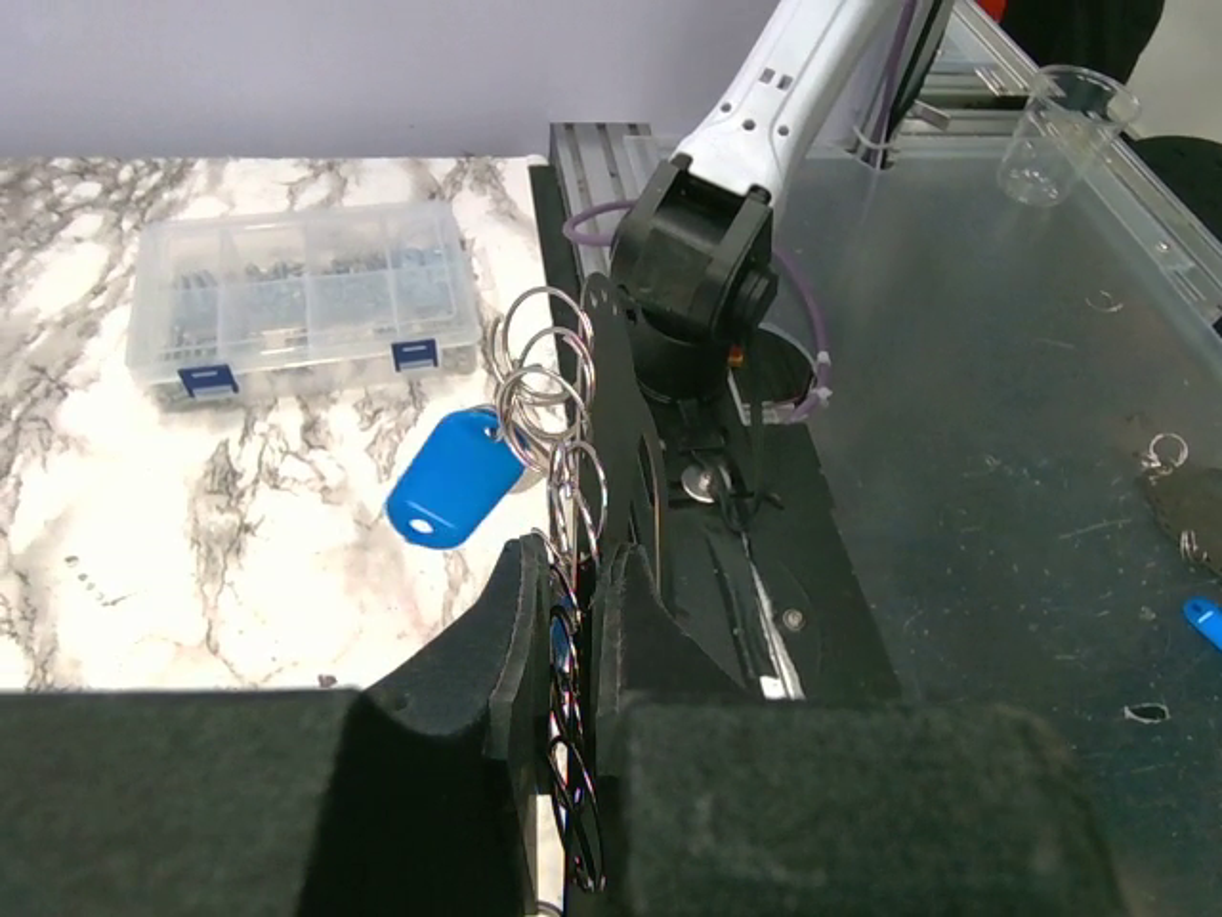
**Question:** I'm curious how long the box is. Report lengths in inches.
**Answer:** That's around 7.8 in.

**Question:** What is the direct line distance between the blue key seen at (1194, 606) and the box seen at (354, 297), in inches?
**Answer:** About 21.5 in apart.

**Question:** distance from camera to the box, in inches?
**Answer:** Roughly 18.3 in.

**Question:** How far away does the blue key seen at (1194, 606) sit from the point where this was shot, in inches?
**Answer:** Roughly 17.6 in.

